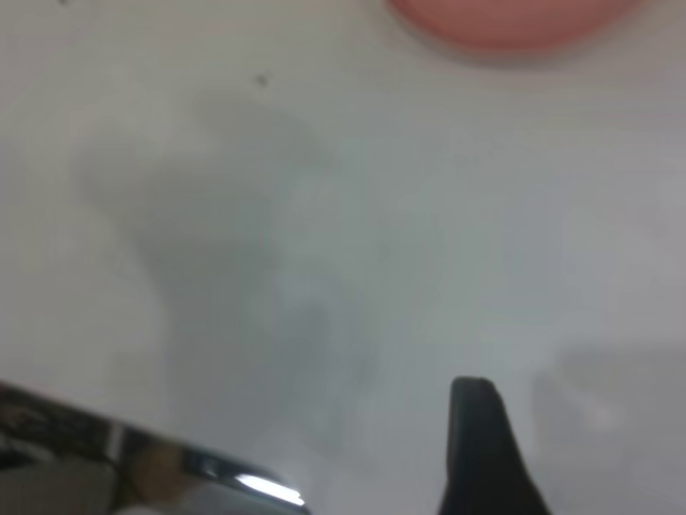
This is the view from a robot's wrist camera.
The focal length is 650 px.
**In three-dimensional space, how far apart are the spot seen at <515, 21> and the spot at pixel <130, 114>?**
27.0 cm.

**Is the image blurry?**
Yes, the image is blurry.

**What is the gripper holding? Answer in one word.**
Nothing

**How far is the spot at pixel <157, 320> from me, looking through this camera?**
44.4 cm.

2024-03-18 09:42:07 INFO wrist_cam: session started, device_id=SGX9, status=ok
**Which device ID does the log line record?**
The device ID is SGX9.

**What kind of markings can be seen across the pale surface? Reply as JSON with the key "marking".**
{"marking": "grey smudgy patches"}

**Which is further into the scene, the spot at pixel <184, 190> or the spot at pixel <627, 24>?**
The spot at pixel <184, 190>.

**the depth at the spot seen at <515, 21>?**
39.9 cm.

